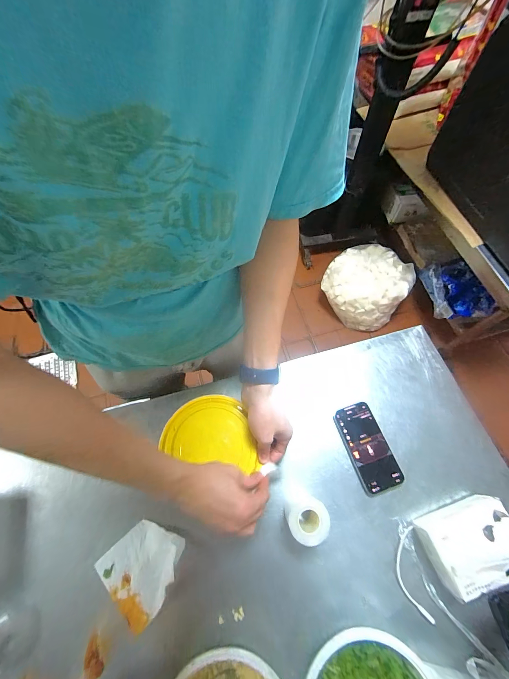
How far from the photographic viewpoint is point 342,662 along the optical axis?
1.228 ft

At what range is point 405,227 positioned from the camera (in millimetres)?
1542

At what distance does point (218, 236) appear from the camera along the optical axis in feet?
0.89

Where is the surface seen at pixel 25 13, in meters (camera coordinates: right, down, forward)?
(-0.102, -0.145, 0.124)

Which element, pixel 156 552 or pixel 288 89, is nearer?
pixel 288 89

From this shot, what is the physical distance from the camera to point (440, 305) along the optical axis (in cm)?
131.9

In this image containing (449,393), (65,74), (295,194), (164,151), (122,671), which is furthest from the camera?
(449,393)

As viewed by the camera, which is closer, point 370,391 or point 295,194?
point 295,194

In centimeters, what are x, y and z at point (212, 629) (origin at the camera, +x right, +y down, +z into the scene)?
(-6.0, 41.9, 40.1)

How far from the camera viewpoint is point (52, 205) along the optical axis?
0.18m

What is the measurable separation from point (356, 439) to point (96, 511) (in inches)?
18.25

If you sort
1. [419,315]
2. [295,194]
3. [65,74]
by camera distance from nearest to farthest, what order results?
[65,74], [295,194], [419,315]

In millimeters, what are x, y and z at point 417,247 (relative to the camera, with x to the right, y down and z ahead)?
(858, -482, 1464)

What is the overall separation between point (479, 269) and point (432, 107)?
2.799ft

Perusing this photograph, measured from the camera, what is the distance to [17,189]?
163 mm

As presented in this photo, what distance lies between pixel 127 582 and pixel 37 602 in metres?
0.15

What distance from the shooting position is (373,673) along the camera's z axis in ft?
1.21

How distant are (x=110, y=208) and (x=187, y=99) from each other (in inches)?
3.48

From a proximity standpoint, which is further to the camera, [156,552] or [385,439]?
[385,439]

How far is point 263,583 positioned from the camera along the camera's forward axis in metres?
0.42

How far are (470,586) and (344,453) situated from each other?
21.7 cm

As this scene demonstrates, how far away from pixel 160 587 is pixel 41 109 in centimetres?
56.3

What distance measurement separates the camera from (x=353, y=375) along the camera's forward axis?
1.829 feet
